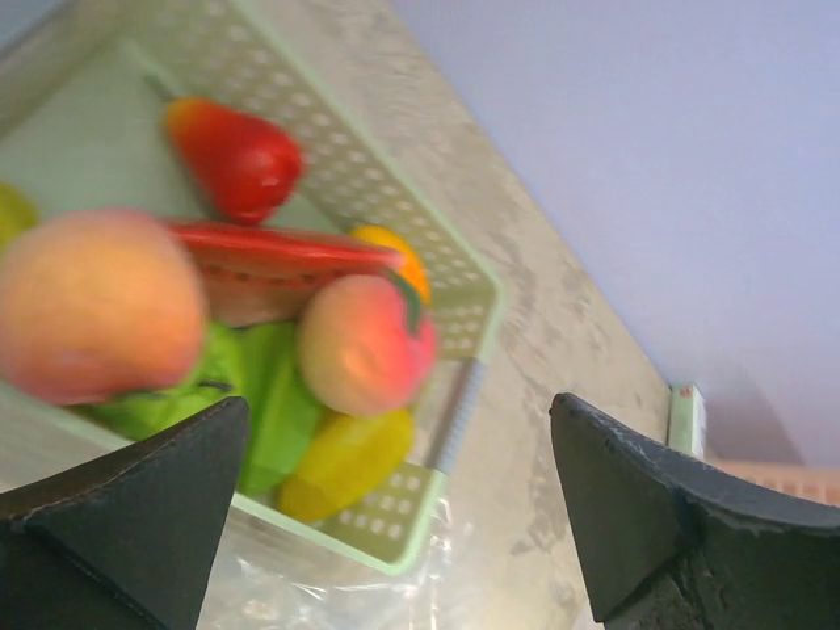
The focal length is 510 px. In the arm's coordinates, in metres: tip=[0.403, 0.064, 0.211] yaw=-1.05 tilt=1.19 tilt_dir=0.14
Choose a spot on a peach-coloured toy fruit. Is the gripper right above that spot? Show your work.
Peach-coloured toy fruit: pixel (365, 335)
Going straight down, the gripper lands at: (175, 415)
Error right in the image ≈ 0.051 m
Error up in the image ≈ 0.038 m
Image right, in the arm's axes = (cos(yaw), sin(yaw)) = (cos(-1.05), sin(-1.05)) = (0.498, -0.867)
Image up, in the arm's axes = (-sin(yaw), cos(yaw)) = (0.867, 0.498)
Move = error right * image right + error up * image up = 0.051 * (0.498, -0.867) + 0.038 * (0.867, 0.498) = (0.058, -0.025) m
New position = tip + move = (0.403, 0.064) + (0.058, -0.025) = (0.461, 0.039) m
Distance to move = sqrt(0.058^2 + (-0.025)^2) = 0.063 m
Lined up (within 0.02 m)? 0.063 >= 0.02, so no
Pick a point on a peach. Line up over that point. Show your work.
Peach: pixel (103, 309)
Going straight down, the gripper lands at: (175, 415)
Error right in the image ≈ -0.063 m
Error up in the image ≈ 0.031 m
Image right, in the arm's axes = (cos(yaw), sin(yaw)) = (cos(-1.05), sin(-1.05)) = (0.498, -0.867)
Image up, in the arm's axes = (-sin(yaw), cos(yaw)) = (0.867, 0.498)
Move = error right * image right + error up * image up = -0.063 * (0.498, -0.867) + 0.031 * (0.867, 0.498) = (-0.004, 0.070) m
New position = tip + move = (0.403, 0.064) + (-0.004, 0.070) = (0.399, 0.134) m
Distance to move = sqrt((-0.004)^2 + 0.070^2) = 0.070 m
Lined up already (within 0.02 m)? 0.070 >= 0.02, so no
